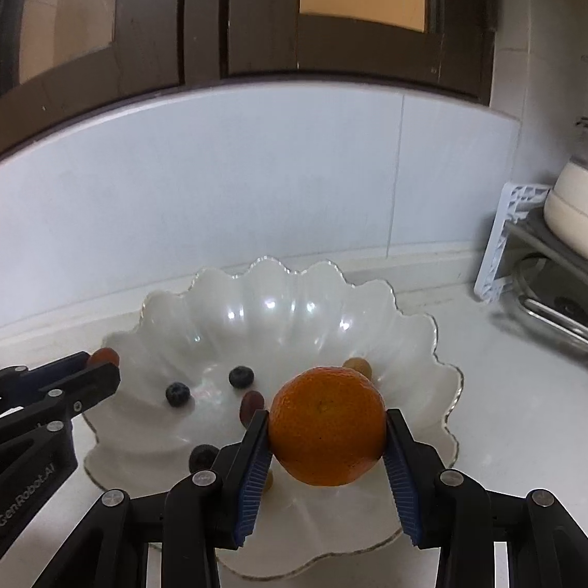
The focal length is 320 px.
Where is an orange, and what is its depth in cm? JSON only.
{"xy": [326, 422], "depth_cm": 9.8}
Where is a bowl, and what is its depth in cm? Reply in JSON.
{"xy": [280, 322], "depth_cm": 32.0}
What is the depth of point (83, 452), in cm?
21.5
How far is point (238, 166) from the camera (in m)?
0.261
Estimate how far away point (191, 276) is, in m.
0.319
